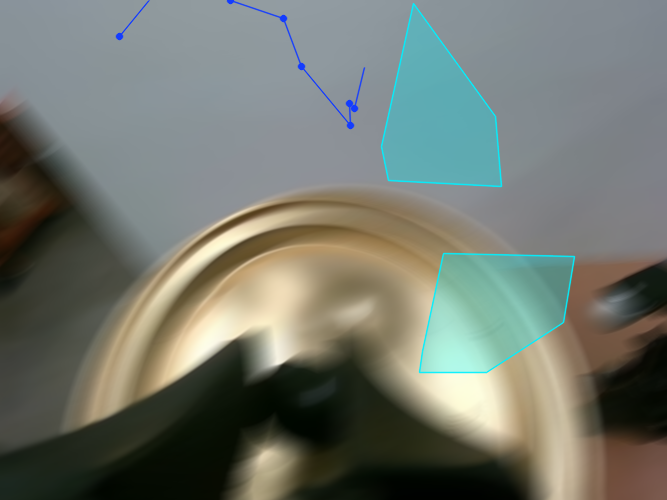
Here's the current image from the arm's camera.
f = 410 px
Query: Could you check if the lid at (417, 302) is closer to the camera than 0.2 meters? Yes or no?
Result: yes
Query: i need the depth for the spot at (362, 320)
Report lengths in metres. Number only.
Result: 0.155
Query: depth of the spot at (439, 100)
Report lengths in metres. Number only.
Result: 0.414
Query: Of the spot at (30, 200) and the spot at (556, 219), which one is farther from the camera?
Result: spot at (30, 200)
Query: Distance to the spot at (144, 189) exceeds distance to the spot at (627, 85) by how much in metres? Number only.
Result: 0.153
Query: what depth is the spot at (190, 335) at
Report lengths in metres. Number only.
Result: 0.158
